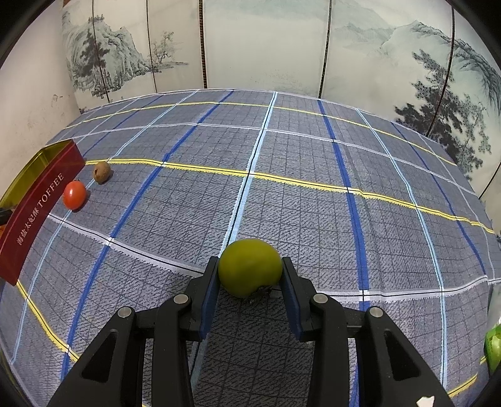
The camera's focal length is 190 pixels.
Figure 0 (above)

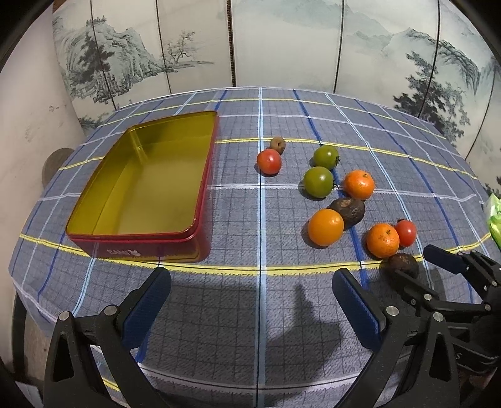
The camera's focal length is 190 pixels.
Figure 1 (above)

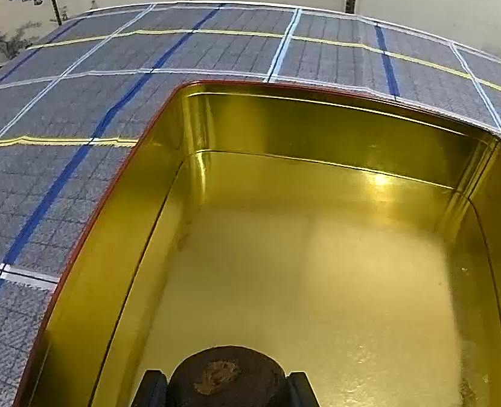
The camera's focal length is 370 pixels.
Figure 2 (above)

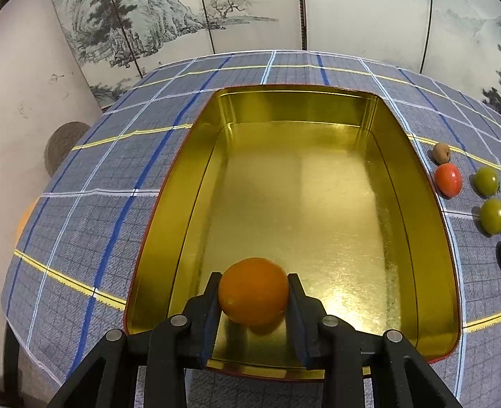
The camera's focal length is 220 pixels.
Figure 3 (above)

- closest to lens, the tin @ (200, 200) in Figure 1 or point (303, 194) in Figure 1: The tin @ (200, 200) in Figure 1.
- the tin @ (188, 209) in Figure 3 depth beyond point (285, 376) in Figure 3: 9.2 cm.
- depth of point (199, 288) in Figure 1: 16.2 cm.
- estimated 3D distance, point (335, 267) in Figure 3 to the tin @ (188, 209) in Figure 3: 11.7 cm.
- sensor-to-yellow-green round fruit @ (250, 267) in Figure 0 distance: 9.6 cm.
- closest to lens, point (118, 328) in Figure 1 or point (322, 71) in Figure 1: Point (118, 328) in Figure 1.
